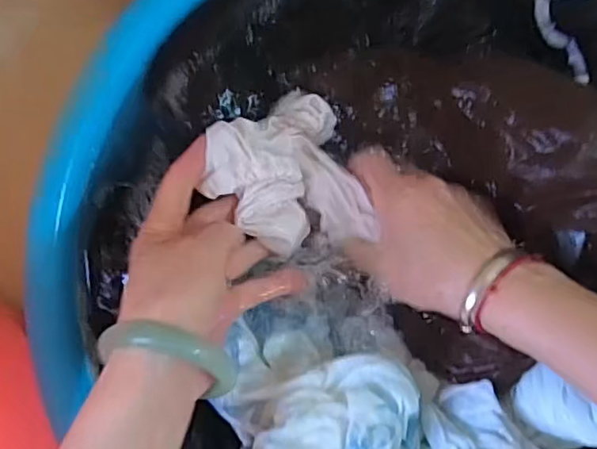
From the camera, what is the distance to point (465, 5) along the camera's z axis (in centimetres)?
38.7

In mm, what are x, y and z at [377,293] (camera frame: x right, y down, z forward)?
(49, 42, 364)

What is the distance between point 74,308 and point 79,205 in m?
0.068

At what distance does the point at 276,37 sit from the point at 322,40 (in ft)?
0.101

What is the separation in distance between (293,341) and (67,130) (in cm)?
20.3

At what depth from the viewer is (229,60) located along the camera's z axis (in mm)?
389

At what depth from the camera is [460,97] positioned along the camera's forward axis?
0.351 metres

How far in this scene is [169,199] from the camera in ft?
1.097

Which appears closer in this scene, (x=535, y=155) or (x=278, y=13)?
(x=535, y=155)

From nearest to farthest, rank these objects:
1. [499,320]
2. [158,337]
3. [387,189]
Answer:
[158,337], [499,320], [387,189]

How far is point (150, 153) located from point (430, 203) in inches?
7.28

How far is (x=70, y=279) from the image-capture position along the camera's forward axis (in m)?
0.388

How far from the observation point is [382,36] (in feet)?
1.275

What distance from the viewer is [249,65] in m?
0.392

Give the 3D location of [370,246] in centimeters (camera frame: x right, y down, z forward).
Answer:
(4.6, 1.4, 37.4)

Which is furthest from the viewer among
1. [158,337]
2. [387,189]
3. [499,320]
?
[387,189]

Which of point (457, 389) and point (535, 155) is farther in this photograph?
point (457, 389)

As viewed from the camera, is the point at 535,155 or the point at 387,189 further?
the point at 387,189

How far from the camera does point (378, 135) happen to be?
38.8 centimetres

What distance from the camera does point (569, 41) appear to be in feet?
1.206

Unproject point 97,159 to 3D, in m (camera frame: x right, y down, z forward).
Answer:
(-0.134, -0.044, 0.394)

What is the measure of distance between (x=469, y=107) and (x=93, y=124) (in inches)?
9.55

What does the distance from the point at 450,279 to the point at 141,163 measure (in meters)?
0.213
